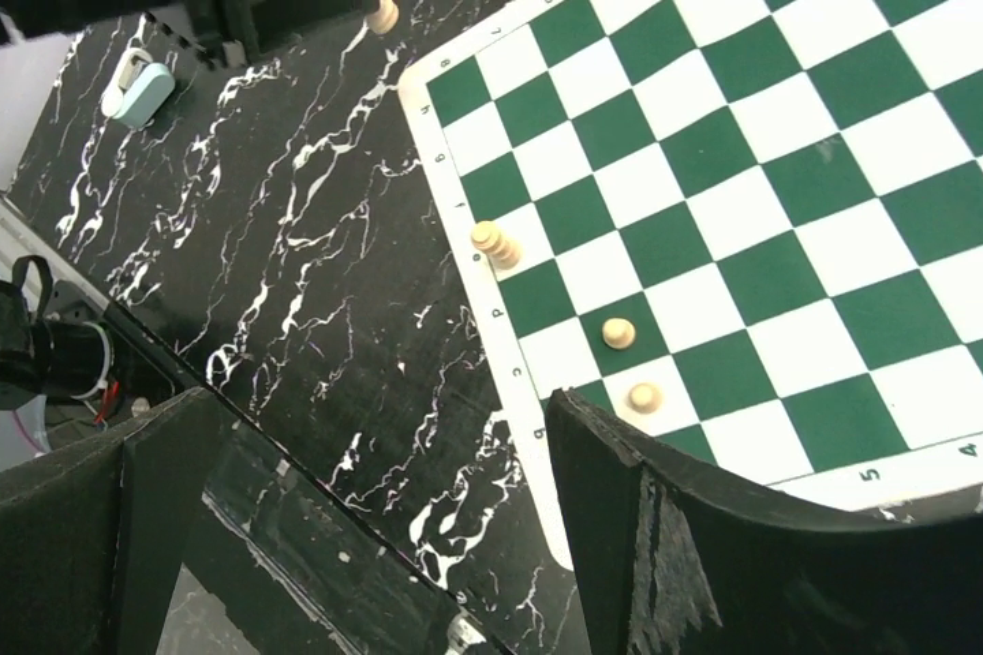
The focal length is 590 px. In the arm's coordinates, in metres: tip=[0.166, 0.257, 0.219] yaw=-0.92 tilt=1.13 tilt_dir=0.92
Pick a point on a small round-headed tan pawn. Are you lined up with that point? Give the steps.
Small round-headed tan pawn: pixel (619, 333)
Going straight down, the gripper lands at: (570, 423)
Error right in the picture ≈ 0.031 m
Error up in the picture ≈ 0.046 m
Picture right, in the arm's axes = (cos(yaw), sin(yaw)) = (cos(-0.92), sin(-0.92)) = (0.606, -0.796)
Picture up, in the arm's axes = (-sin(yaw), cos(yaw)) = (0.796, 0.606)
Move = error right × picture right + error up × picture up = 0.031 × (0.606, -0.796) + 0.046 × (0.796, 0.606) = (0.055, 0.003) m
Goal = tip + move = (0.166, 0.257) + (0.055, 0.003) = (0.221, 0.260) m
Distance to move = √(0.055² + 0.003²) = 0.055 m
Lined up (within 0.02 m)? 0.055 ≥ 0.02, so no
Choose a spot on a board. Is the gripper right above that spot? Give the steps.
Board: pixel (720, 153)
Going straight down, the gripper lands at: (570, 423)
Error right in the picture ≈ 0.087 m
Error up in the picture ≈ 0.136 m
Picture right, in the arm's axes = (cos(yaw), sin(yaw)) = (cos(-0.92), sin(-0.92)) = (0.606, -0.796)
Picture up, in the arm's axes = (-sin(yaw), cos(yaw)) = (0.796, 0.606)
Move = error right × picture right + error up × picture up = 0.087 × (0.606, -0.796) + 0.136 × (0.796, 0.606) = (0.161, 0.013) m
Goal = tip + move = (0.166, 0.257) + (0.161, 0.013) = (0.327, 0.270) m
Distance to move = √(0.161² + 0.013²) = 0.162 m
Lined up (within 0.02 m)? 0.162 ≥ 0.02, so no
